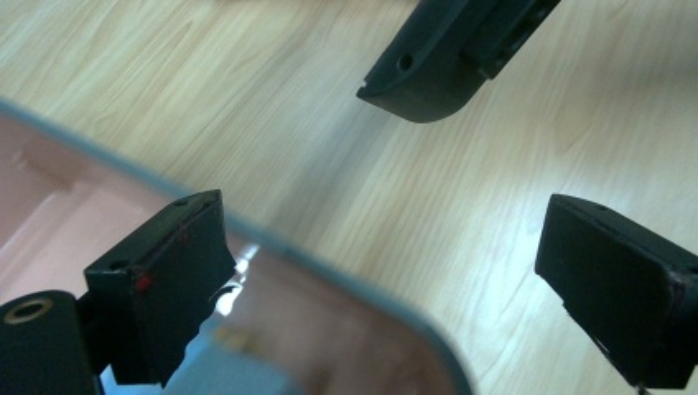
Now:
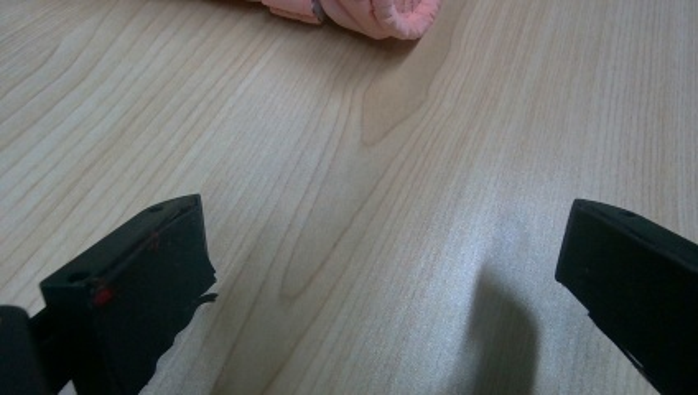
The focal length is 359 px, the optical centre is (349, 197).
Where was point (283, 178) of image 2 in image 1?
[518, 169]
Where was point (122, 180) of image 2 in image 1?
[434, 168]
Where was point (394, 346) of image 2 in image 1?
hidden
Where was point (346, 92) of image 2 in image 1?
[544, 117]
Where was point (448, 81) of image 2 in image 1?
[605, 110]
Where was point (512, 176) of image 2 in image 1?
[647, 171]
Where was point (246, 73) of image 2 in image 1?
[483, 104]
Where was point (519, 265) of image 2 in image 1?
[650, 219]
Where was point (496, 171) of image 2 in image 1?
[637, 168]
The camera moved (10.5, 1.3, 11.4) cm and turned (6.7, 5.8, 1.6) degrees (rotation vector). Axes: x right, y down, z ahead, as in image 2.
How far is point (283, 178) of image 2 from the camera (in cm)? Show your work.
Same point in image 1: (518, 169)
Lens distortion: small
With the camera's turn undone = (518, 169) rotated by (-6.7, -5.8, -1.6) degrees = (475, 207)
Shift in x = 475 - 283 = 192 px
Pixels from centre = 475 - 349 = 126 px
Depth = (focal length · move right - pixels from centre · move ahead) / shift = (359 · 10.5 - 126 · 11.4) / 192 = (3769.5 - 1436.4) / 192 = 2333.1 / 192 = 12.2 cm
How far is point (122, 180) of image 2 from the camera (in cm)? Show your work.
Same point in image 1: (434, 168)
Lens distortion: small
With the camera's turn undone = (434, 168) rotated by (-6.7, -5.8, -1.6) degrees = (396, 208)
Shift in x = 396 - 122 = 274 px
Pixels from centre = 396 - 349 = 47 px
Depth = (focal length · move right - pixels from centre · move ahead) / shift = (359 · 10.5 - 47 · 11.4) / 274 = (3769.5 - 535.8) / 274 = 3233.7 / 274 = 11.8 cm
